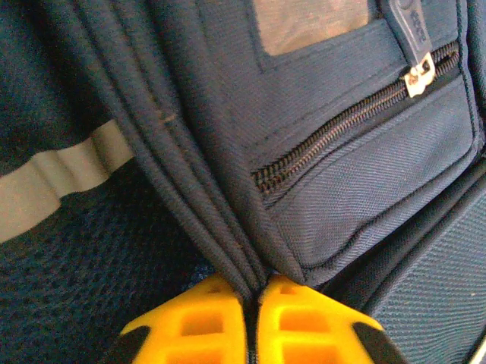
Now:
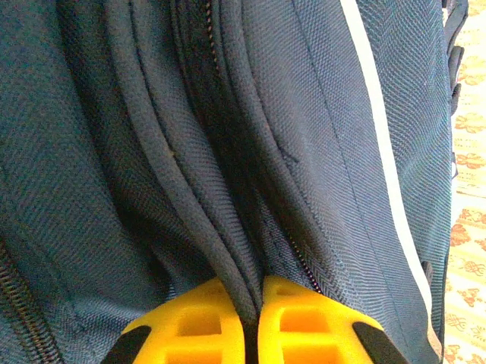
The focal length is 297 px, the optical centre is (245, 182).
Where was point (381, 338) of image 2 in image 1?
on the gripper
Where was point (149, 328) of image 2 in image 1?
on the gripper
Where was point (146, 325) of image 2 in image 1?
on the gripper
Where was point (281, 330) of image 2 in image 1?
on the gripper
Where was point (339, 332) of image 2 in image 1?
on the gripper
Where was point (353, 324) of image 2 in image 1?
on the gripper
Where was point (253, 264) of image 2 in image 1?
on the gripper
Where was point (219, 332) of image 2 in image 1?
on the gripper
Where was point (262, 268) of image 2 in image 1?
on the gripper
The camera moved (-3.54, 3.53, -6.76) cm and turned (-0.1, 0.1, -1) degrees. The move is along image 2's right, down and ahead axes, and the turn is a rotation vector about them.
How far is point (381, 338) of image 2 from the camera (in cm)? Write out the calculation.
Same point in image 1: it moves with the camera, so can't triangulate
Depth by eye ~ 5.7 cm
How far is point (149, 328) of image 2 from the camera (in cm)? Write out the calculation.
Same point in image 1: it moves with the camera, so can't triangulate
Depth by eye ~ 6.2 cm
